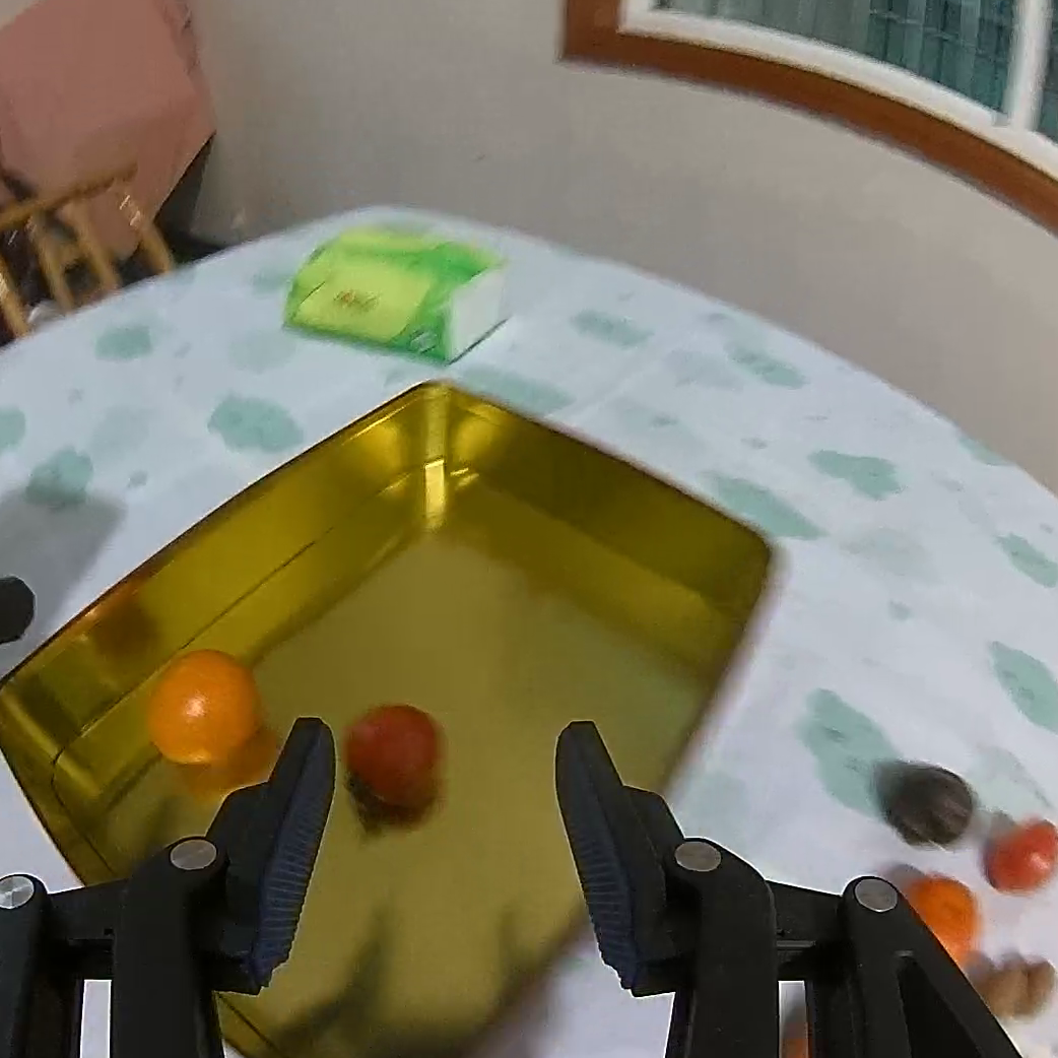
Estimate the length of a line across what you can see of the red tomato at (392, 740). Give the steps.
Real span ≈ 3.2 cm
Edges: (389, 805), (394, 704)
Apparent span = √((394 − 389)² + (805 − 704)²) = 101 px
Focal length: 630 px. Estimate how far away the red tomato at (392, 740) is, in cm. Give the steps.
Depth = focal length × real span ÷ apparent span = 630 × 3.2 ÷ 101 = 20.0 cm
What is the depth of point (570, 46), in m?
0.79
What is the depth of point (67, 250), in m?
0.92
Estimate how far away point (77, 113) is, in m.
1.34
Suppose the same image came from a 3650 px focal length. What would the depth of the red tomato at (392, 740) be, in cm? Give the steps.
Depth = focal length × real span ÷ apparent span = 3650 × 3.2 ÷ 101 = 115.6 cm
